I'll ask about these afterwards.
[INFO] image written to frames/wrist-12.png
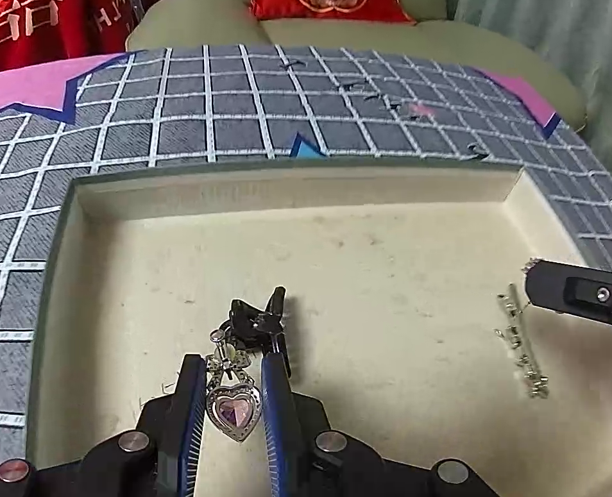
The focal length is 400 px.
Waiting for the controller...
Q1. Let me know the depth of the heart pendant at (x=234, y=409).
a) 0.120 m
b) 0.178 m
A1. a

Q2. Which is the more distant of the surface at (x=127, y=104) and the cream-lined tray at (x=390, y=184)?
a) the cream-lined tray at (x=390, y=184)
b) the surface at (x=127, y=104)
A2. b

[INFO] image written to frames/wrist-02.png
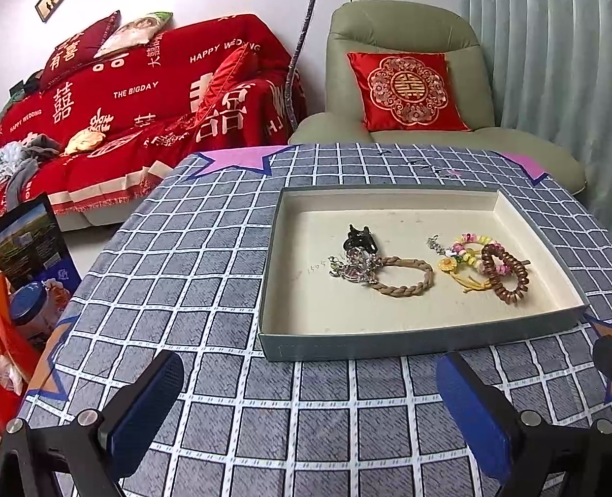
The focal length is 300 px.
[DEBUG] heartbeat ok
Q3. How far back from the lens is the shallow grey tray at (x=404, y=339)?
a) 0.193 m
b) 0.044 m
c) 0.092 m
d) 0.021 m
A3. a

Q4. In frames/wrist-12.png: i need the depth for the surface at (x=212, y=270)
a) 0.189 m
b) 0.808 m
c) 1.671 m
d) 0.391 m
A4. a

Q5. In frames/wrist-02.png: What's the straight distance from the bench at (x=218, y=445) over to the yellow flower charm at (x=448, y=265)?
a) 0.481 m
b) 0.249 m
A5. b

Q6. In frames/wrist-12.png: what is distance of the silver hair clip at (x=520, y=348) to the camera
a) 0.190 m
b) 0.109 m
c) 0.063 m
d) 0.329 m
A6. a

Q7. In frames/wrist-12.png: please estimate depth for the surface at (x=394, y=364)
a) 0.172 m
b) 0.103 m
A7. a

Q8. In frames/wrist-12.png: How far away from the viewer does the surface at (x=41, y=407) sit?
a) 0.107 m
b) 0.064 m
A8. a

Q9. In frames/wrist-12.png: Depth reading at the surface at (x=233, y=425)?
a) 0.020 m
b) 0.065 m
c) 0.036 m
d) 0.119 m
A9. d

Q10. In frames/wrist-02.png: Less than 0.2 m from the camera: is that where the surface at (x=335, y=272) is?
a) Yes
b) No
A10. b

